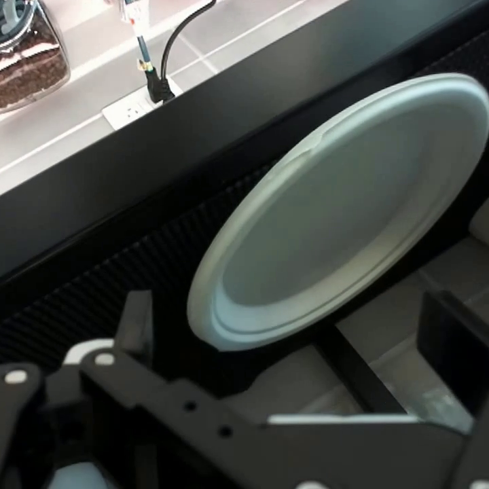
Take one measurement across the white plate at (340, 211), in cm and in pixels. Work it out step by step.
True span ≈ 20.3 cm
Opposite edges: (201, 339), (477, 81)
Apparent span = √((477 − 201)² + (339 − 81)²) = 378 px
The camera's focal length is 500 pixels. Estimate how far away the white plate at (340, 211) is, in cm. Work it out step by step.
Distance = focal length × true span / apparent span = 500 × 20.3 / 378 = 26.9 cm
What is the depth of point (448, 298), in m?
0.146
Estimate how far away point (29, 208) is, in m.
0.230
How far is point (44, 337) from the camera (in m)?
0.256
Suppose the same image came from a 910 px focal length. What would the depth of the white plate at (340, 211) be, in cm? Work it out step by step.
Distance = focal length × true span / apparent span = 910 × 20.3 / 378 = 48.9 cm
